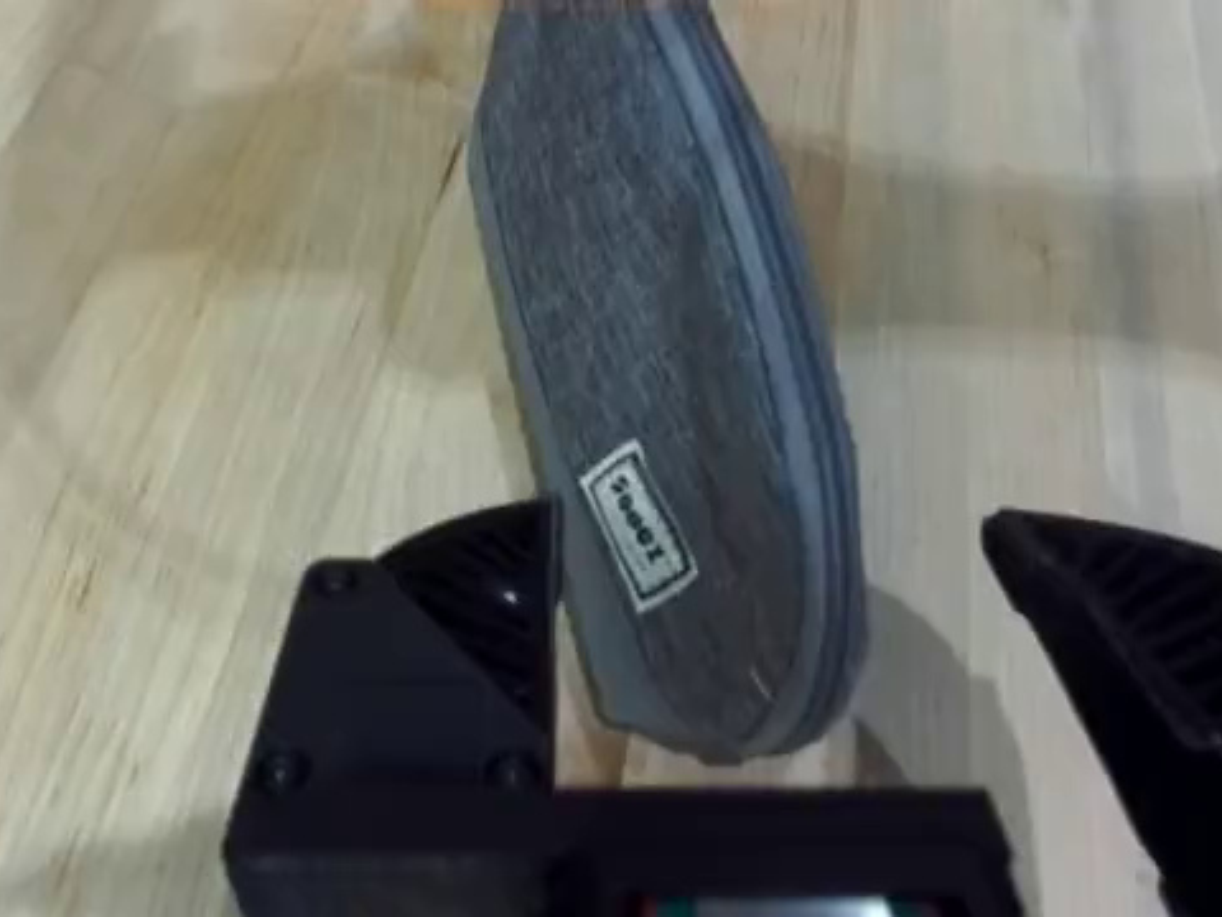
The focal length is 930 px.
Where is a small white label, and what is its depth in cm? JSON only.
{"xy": [622, 495], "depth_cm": 22.4}
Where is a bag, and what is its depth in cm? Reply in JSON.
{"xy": [653, 284], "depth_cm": 21.7}
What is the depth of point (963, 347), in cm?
31.1
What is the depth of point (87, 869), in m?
0.217
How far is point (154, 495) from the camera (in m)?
0.257
